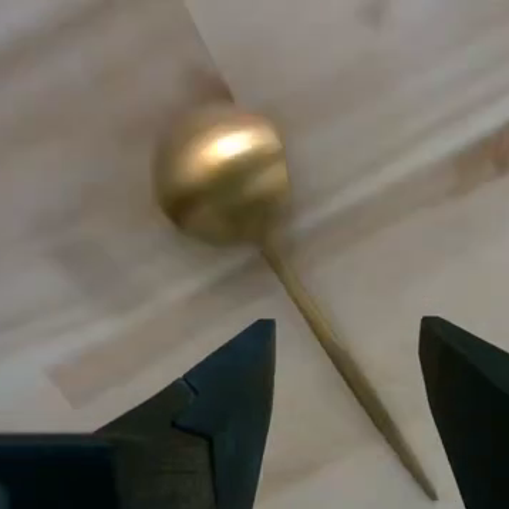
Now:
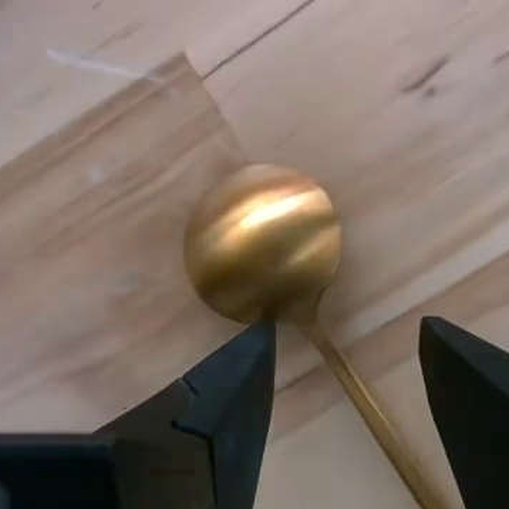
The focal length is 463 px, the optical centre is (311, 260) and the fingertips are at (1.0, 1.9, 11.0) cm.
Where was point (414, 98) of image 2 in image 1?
[364, 24]
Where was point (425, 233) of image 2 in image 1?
[362, 146]
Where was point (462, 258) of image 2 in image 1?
[390, 169]
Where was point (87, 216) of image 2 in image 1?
[66, 112]
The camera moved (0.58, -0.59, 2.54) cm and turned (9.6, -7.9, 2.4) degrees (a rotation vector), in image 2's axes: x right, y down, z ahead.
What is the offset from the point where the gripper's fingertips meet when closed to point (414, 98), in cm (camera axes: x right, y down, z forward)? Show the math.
Match in image 1: (364, 24)
Lens distortion: small, but there's too little parallax to triangulate reliably
Depth ≈ 12.4 cm
Right of the camera = (x - centre x) × depth / focal length = (414 - 311) × 12.4 / 463 = 2.8 cm
Down from the camera = (y - centre y) × depth / focal length = (98 - 260) × 12.4 / 463 = -4.3 cm
From the fingertips = (right, down, depth) - fingertips = (2.8, -4.3, 12.4) - (1.0, 1.9, 11.0) = (1.8, -6.2, 1.4) cm
Is that point where the fingertips would close? no
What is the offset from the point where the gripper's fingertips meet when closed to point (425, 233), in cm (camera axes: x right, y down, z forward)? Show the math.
Match in image 1: (362, 146)
Lens distortion: small, but there's too little parallax to triangulate reliably
Depth ≈ 12.9 cm
Right of the camera = (x - centre x) × depth / focal length = (425 - 311) × 12.9 / 463 = 3.2 cm
Down from the camera = (y - centre y) × depth / focal length = (233 - 260) × 12.9 / 463 = -0.8 cm
From the fingertips = (right, down, depth) - fingertips = (3.2, -0.8, 12.9) - (1.0, 1.9, 11.0) = (2.2, -2.7, 1.9) cm
Is that point where the fingertips would close? no
